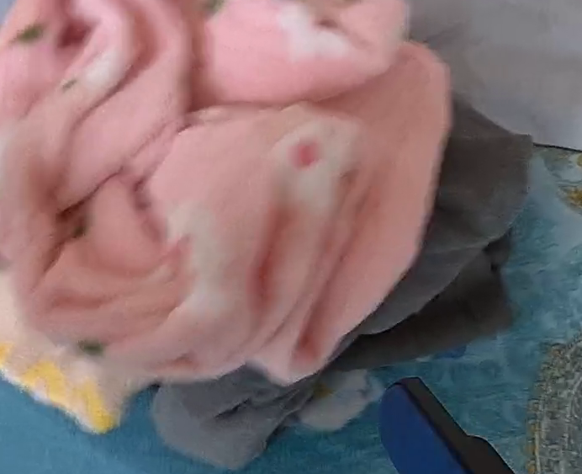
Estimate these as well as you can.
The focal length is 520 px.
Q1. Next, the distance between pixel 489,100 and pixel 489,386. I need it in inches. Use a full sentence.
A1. The estimated distance from pixel 489,386 to pixel 489,100 is 9.8 inches.

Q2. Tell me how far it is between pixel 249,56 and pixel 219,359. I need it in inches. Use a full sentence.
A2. From pixel 249,56 to pixel 219,359 it is 5.0 inches.

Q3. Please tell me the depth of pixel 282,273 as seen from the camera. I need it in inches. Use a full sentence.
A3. The camera sees pixel 282,273 at a depth of 7.9 inches.

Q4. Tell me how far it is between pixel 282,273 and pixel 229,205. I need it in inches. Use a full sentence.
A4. Pixel 229,205 lies at a distance from pixel 282,273 of about 1.3 inches.

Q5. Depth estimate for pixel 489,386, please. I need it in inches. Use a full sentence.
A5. From the lens, pixel 489,386 is about 12.3 inches away.

